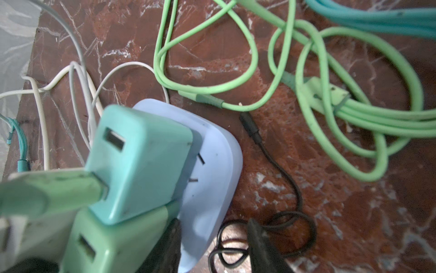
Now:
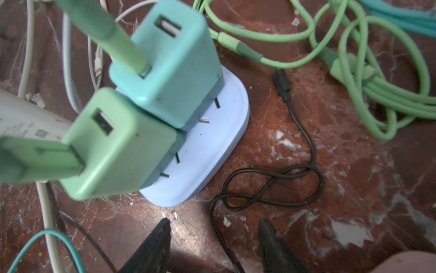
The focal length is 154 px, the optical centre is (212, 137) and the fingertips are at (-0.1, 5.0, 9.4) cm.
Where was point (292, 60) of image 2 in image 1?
[257, 93]
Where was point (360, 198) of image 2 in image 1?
[363, 241]
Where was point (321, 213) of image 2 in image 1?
[321, 261]
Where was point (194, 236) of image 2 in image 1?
out of view
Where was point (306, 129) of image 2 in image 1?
[286, 169]
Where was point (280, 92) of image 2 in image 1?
[251, 135]
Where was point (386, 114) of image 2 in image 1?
[374, 139]
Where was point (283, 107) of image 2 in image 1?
[258, 148]
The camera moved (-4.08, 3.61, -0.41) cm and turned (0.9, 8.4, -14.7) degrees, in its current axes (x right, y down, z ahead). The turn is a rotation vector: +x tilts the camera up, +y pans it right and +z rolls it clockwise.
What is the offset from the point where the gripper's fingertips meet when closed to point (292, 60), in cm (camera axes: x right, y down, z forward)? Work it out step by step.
In image 1: (257, 93)
Lens distortion: small
Without the rotation = (257, 93) rotated by (-0.9, -8.4, 14.7) degrees = (242, 107)
Disparity in x = 242 - 292 = -50 px
Pixels from centre = 242 - 212 = 30 px
Depth = (focal length * move right - pixels from centre * move ahead) / disparity = (154 * (-4.08) - 30 * (-0.41)) / (-50) = (-628.32 - (-12.3)) / (-50) = -616.02 / (-50) = 12.3 cm
Right of the camera ~ 6.4 cm
Down from the camera ~ -5.7 cm
Offset = (right, down, depth) - fingertips = (6.4, -5.7, 12.3) - (-0.1, 5.0, 9.4) = (6.5, -10.7, 2.9) cm
Between the fingers? no
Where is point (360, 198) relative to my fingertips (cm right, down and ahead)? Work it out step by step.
In image 1: (363, 241)
Lens distortion: small
Without the rotation = (363, 241) rotated by (-0.9, -8.4, 14.7) degrees = (299, 262)
Disparity in y = 262 - 198 = 64 px
Pixels from centre = 262 - 137 = 125 px
Depth = (focal length * move down - pixels from centre * move ahead) / disparity = (154 * 3.61 - 125 * (-0.41)) / 64 = (555.94 - (-51.25)) / 64 = 607.19 / 64 = 9.5 cm
Right of the camera ~ 9.2 cm
Down from the camera ~ 3.5 cm
Offset = (right, down, depth) - fingertips = (9.2, 3.5, 9.5) - (-0.1, 5.0, 9.4) = (9.3, -1.5, 0.1) cm
Between the fingers? no
